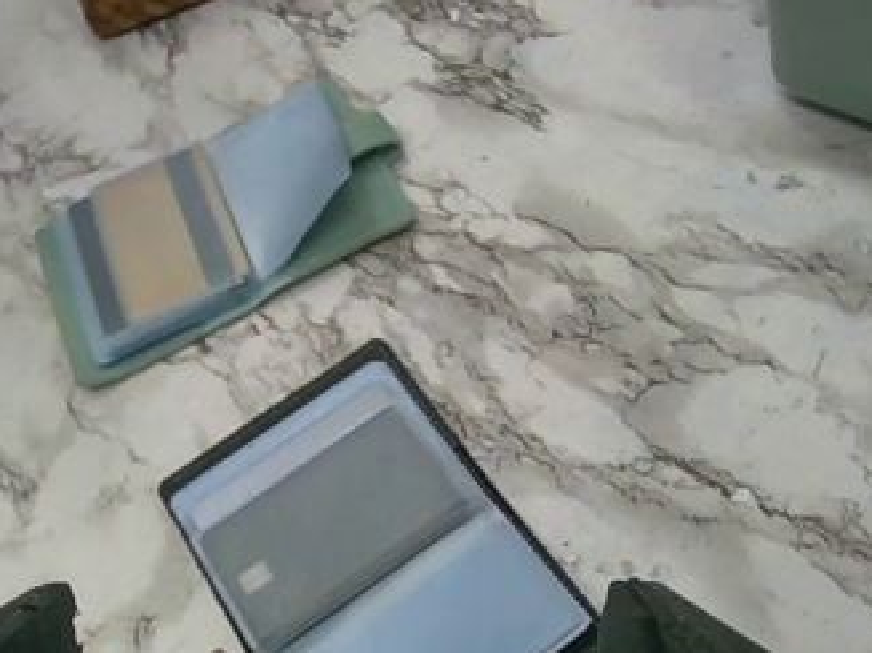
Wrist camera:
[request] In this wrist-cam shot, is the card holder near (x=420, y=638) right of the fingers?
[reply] Yes
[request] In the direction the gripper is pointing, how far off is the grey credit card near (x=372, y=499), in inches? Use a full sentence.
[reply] Along the tool axis, the grey credit card near (x=372, y=499) sits beyond the tool tip by 5.9 inches.
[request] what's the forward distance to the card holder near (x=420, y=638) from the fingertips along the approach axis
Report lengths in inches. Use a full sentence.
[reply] Along the gripper's pointing direction, the card holder near (x=420, y=638) lies ahead of the fingertips by 3.8 inches.
